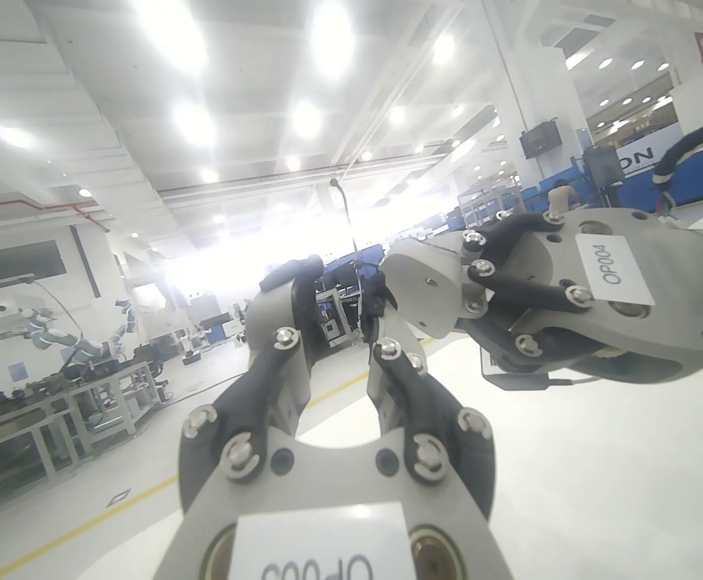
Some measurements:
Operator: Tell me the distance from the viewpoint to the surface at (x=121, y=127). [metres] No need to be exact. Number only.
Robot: 5.61
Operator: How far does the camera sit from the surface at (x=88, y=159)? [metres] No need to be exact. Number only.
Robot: 5.66
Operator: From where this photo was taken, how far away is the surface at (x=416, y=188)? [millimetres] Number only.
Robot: 7702
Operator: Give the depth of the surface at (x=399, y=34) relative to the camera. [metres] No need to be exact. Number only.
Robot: 5.21
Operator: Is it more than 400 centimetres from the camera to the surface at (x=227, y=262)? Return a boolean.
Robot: True
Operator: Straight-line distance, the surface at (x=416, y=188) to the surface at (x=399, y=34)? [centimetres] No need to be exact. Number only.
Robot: 355
